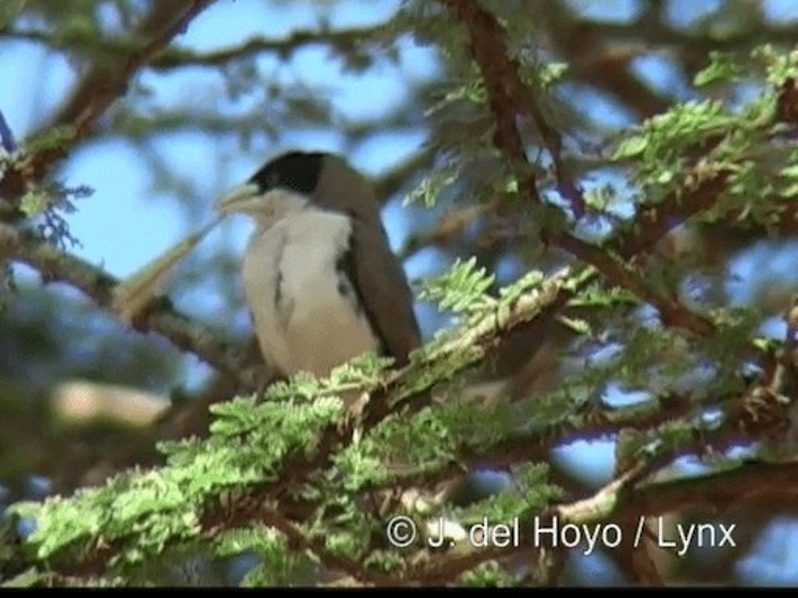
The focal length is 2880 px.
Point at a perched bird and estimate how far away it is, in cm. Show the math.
Position in the image: (320, 266)
Edges: (281, 155), (353, 356)
Apparent size = √((353 − 281)² + (356 − 155)²) = 214 px
Actual size ≈ 9.3 cm
Depth = focal length × actual size ÷ apparent size = 2880 × 9.3 ÷ 214 = 125.2 cm
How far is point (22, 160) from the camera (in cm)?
94.2
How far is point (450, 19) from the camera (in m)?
0.903
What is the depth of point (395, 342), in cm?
123.1
